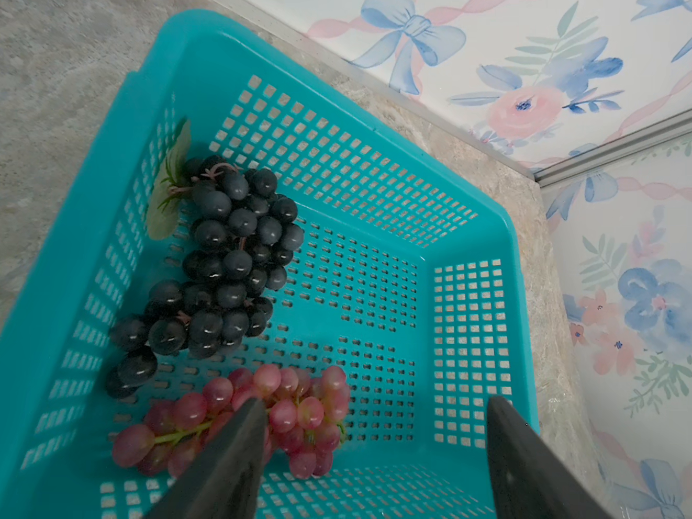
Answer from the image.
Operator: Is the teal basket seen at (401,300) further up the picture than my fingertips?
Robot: yes
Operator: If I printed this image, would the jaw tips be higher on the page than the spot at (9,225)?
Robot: no
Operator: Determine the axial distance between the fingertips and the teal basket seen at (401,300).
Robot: 237 mm
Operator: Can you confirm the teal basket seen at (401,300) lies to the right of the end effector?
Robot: yes
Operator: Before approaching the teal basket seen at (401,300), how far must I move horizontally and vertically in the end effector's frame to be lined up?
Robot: right by 25 mm / down by 164 mm
